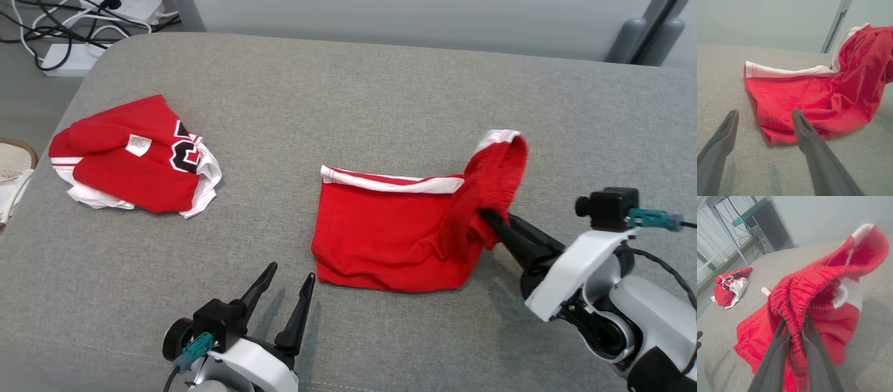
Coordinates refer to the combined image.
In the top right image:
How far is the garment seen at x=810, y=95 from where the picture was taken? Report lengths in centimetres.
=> 23.6
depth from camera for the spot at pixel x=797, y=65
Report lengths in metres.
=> 0.344
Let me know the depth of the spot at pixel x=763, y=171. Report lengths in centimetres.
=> 14.6
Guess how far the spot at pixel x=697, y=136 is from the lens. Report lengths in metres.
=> 0.140
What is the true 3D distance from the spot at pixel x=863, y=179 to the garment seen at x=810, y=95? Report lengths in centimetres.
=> 13.0
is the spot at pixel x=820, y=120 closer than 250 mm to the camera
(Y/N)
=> Y.
